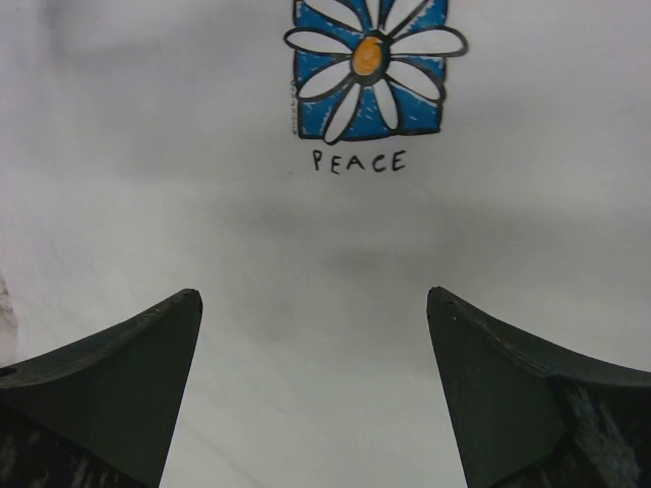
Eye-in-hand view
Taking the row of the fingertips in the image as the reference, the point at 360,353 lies below it.
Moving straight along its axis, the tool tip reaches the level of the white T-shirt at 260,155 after 10 centimeters.
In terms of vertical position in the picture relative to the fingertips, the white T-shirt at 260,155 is further up.
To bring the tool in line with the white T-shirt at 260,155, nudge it left.
